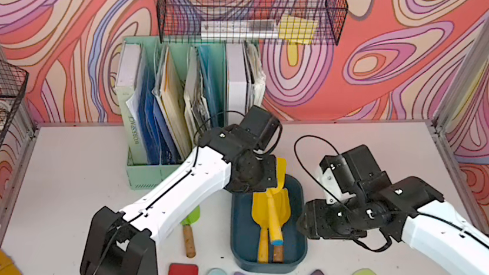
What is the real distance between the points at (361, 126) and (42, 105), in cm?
91.2
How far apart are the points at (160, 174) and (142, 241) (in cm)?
51.8
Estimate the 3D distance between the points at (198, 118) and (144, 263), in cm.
49.7
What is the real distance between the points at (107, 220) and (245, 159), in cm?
23.4
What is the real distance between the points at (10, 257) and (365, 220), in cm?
77.4
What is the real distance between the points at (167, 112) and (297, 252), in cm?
43.1
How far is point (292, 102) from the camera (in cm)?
121.9
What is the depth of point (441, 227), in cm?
52.8
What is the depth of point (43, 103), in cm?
121.1
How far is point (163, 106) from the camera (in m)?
0.965
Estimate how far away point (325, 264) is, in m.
0.956
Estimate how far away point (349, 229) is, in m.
0.693
